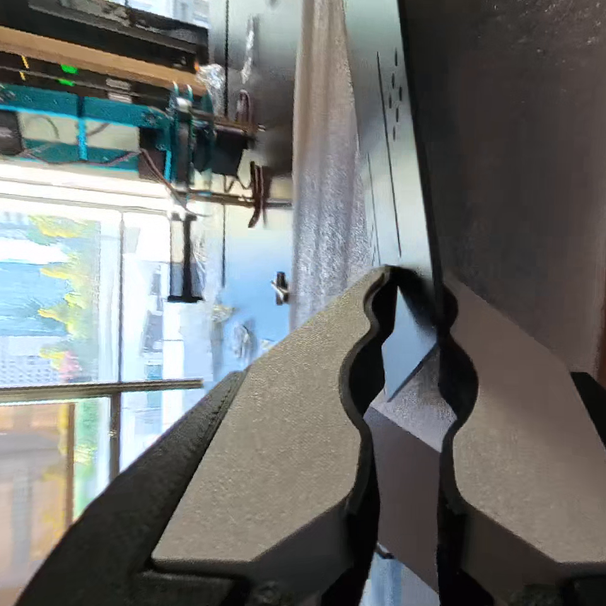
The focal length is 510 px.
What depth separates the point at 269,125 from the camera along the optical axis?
48.0cm

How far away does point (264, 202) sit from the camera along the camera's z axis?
49.1cm

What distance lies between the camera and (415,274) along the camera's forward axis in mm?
130

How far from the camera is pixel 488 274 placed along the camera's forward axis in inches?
6.39

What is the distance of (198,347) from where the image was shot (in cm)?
383.9

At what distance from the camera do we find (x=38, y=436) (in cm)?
343.3

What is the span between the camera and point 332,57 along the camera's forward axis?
0.319 m

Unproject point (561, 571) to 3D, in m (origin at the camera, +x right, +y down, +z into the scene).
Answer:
(0.032, 0.033, 0.056)

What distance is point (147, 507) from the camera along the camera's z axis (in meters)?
0.077

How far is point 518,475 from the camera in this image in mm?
69
